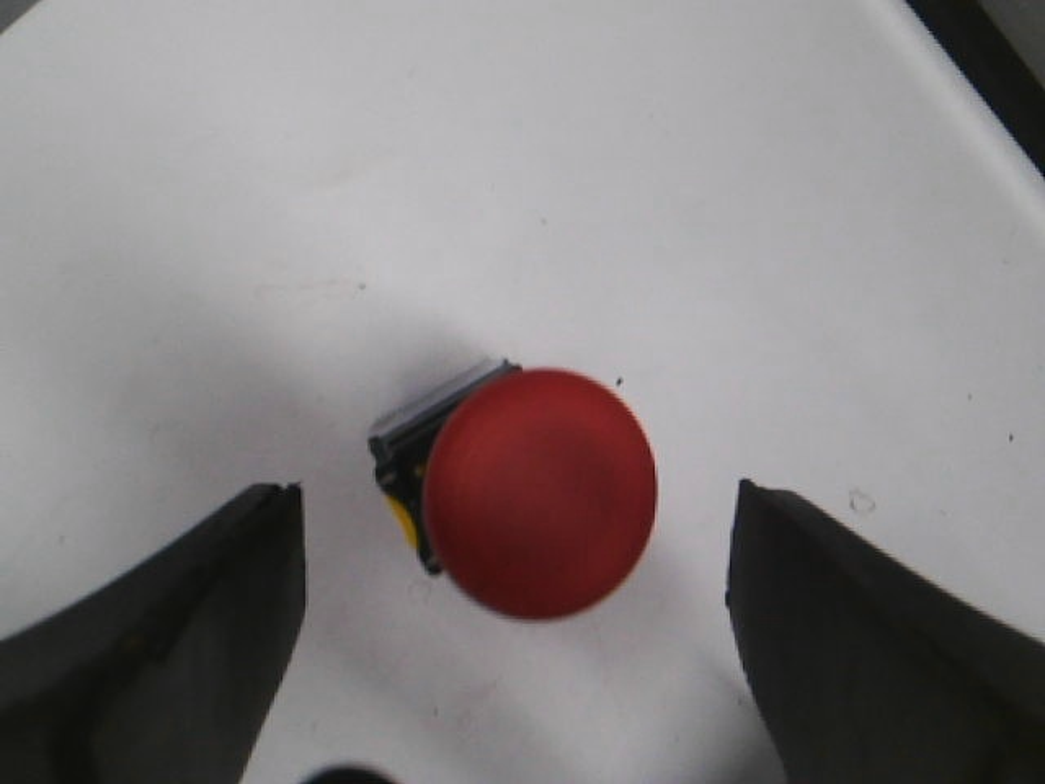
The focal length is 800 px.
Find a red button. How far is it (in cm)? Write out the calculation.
Location: (542, 474)
Edge pixels: (540, 369), (540, 618)
Size in pixels = 618 - 369 = 249 px
True size ≈ 3.9 cm
Depth = focal length × true size / size in pixels = 800 × 3.9 / 249 = 12.5 cm
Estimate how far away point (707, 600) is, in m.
0.21
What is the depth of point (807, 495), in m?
0.23
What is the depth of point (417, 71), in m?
0.20
